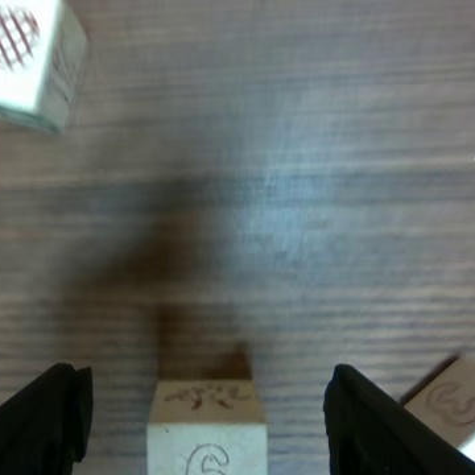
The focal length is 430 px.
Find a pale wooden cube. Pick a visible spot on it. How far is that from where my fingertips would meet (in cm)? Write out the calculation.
Where the fingertips would meet: pixel (188, 390), depth: about 9.5 cm
Pale wooden cube: pixel (207, 426), depth: about 10.6 cm
Ahead = object depth - fingertip depth = 10.6 - 9.5 = 1.1 cm
Right of the fingertips: about 0.5 cm
Down from the fingertips: about 1.3 cm
Distance = sqrt(ahead^2 + right^2 + down^2) = sqrt(1.1^2 + 0.5^2 + 1.3^2) = 1.8 cm
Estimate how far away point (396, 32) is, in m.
0.132
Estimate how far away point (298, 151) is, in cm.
13.4
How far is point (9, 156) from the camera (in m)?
0.137
